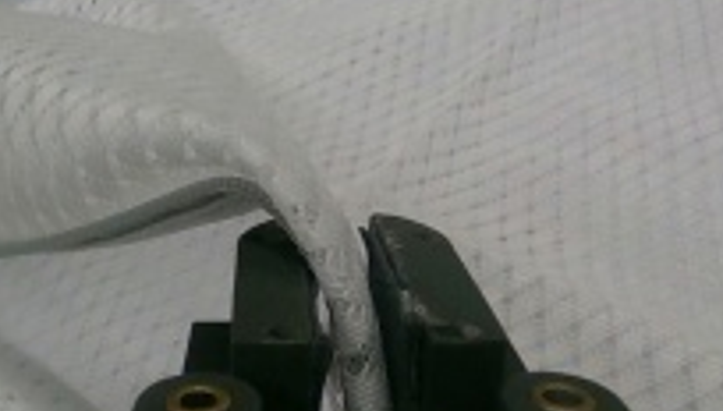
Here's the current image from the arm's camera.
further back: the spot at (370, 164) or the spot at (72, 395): spot at (370, 164)
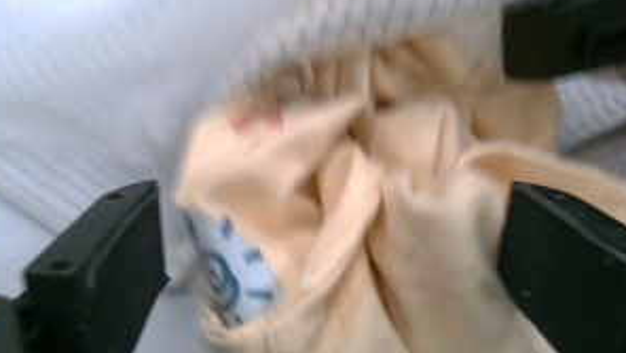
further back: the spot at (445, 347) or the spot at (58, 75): spot at (58, 75)
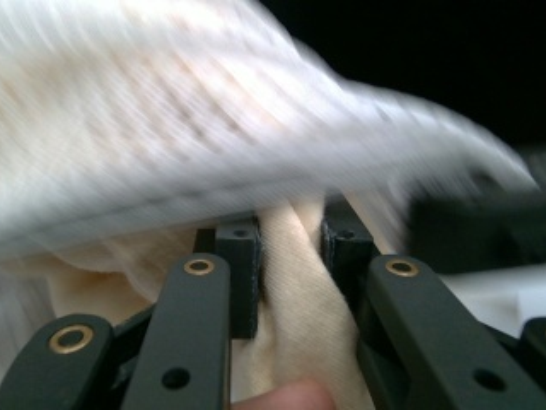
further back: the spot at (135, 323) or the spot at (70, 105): spot at (70, 105)
